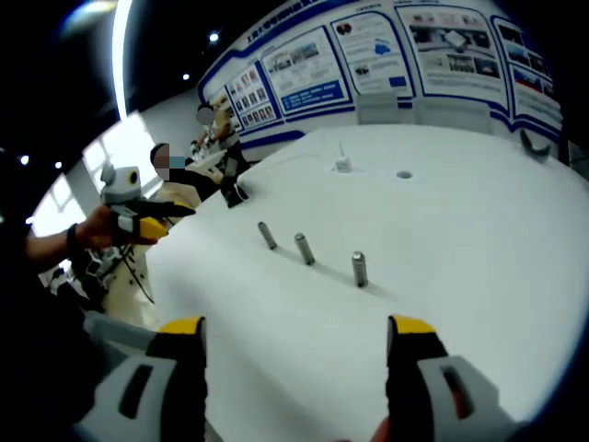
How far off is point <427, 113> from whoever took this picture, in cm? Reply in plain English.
The z-distance from the camera to point <427, 113> is 66.1 cm.
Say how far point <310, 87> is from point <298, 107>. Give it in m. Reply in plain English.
Taking depth into account, point <310, 87> and point <298, 107> are 0.394 m apart.
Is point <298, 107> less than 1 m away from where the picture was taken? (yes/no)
No.
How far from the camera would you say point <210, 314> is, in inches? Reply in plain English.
From the viewpoint of this photo, point <210, 314> is 10.9 in away.
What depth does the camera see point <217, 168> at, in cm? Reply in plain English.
Relative to the camera, point <217, 168> sits at a depth of 203.1 cm.
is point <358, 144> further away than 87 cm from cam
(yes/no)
No.
